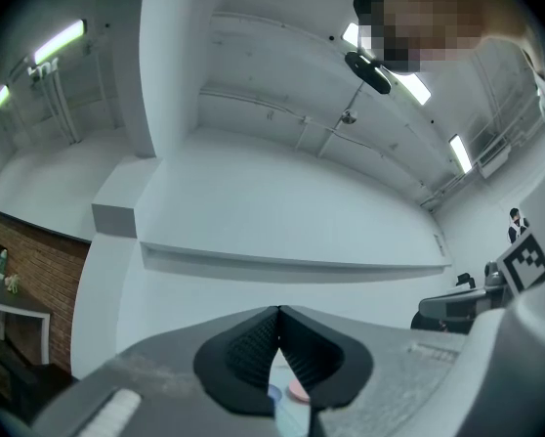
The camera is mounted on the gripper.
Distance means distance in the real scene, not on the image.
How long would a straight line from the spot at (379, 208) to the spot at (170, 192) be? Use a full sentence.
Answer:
The distance of the spot at (379, 208) from the spot at (170, 192) is about 250 cm.
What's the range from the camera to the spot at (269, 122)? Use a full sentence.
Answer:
From the viewpoint of this photo, the spot at (269, 122) is 172 cm away.
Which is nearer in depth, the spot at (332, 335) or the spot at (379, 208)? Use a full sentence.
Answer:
For the spot at (332, 335) versus the spot at (379, 208), closer to the camera is the spot at (332, 335).
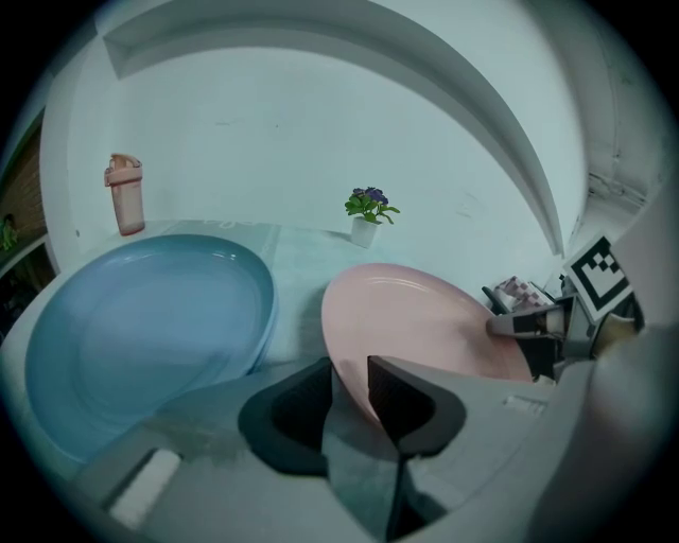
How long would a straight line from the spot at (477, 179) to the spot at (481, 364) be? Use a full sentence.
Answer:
The distance of the spot at (477, 179) from the spot at (481, 364) is about 88 cm.
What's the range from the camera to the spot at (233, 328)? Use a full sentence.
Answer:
From the viewpoint of this photo, the spot at (233, 328) is 12 cm away.
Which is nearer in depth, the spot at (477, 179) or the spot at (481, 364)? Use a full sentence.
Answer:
For the spot at (477, 179) versus the spot at (481, 364), closer to the camera is the spot at (481, 364).
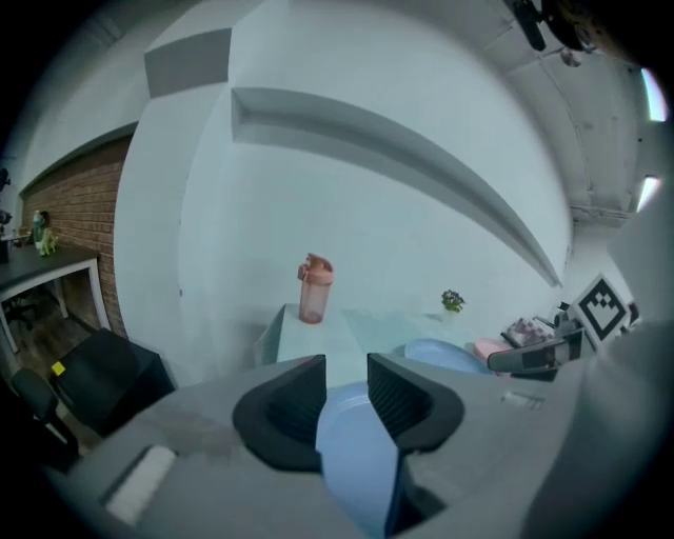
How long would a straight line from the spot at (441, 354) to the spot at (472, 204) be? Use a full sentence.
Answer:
The distance of the spot at (441, 354) from the spot at (472, 204) is about 90 cm.
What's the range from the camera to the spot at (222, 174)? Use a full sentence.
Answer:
From the viewpoint of this photo, the spot at (222, 174) is 47 cm away.
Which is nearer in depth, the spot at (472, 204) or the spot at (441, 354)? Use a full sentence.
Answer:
For the spot at (472, 204) versus the spot at (441, 354), closer to the camera is the spot at (441, 354).
